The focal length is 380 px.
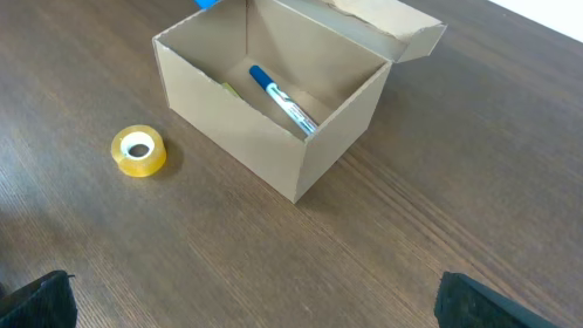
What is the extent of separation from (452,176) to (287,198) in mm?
181

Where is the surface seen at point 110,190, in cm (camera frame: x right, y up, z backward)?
(-18.5, -2.7, -37.5)

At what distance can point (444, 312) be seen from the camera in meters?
0.097

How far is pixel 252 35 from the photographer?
0.465 metres

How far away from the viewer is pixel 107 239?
0.347 meters

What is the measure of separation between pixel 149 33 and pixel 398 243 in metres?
0.424

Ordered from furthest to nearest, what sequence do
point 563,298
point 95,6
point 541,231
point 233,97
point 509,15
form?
point 509,15 > point 95,6 > point 541,231 > point 563,298 > point 233,97

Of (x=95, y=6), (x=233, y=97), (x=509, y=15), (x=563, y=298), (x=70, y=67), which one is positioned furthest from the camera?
(x=509, y=15)

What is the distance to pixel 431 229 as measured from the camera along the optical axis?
0.384 meters

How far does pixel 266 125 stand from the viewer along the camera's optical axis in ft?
1.048

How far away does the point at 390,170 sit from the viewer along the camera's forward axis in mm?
419

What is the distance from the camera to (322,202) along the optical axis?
39.0cm

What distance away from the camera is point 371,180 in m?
0.409

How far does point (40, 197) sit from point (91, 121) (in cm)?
10.4

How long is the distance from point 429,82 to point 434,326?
29.9 cm

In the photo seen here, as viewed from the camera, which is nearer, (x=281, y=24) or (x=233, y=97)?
(x=233, y=97)

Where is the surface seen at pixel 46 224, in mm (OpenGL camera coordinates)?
(-238, -59, -349)

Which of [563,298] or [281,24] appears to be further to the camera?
[281,24]

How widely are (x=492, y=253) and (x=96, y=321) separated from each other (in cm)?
36.1

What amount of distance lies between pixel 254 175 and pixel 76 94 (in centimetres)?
24.9

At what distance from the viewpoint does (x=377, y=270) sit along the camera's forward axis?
0.356 meters

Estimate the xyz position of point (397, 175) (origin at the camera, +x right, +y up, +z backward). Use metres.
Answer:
(0.112, -0.012, -0.417)

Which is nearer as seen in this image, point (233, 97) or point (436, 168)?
point (233, 97)
